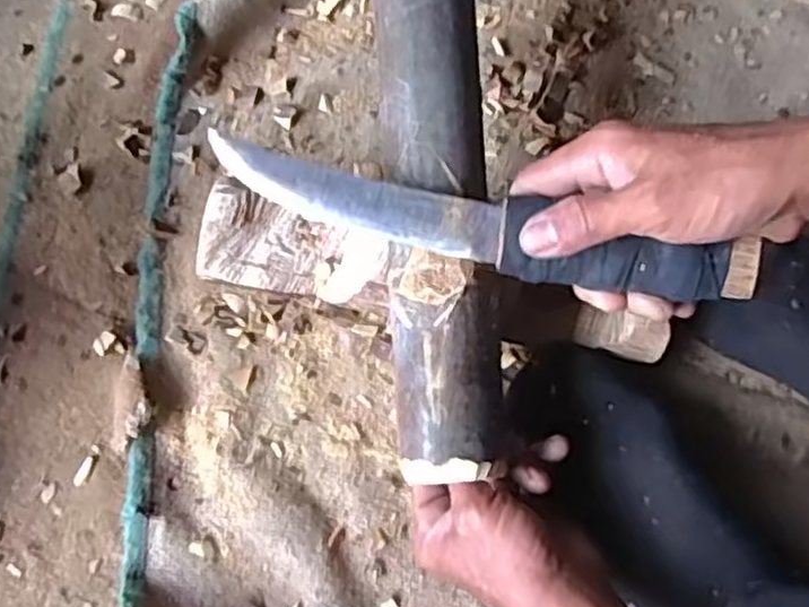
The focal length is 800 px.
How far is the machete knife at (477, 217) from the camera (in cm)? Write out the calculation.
Edges: (225, 172), (757, 284)
True size parallel to the image plane ≈ 29.7 cm
Apparent size = √((757 − 225)² + (284 − 172)²) = 544 px
Depth = focal length × true size ÷ apparent size = 800 × 29.7 ÷ 544 = 43.7 cm
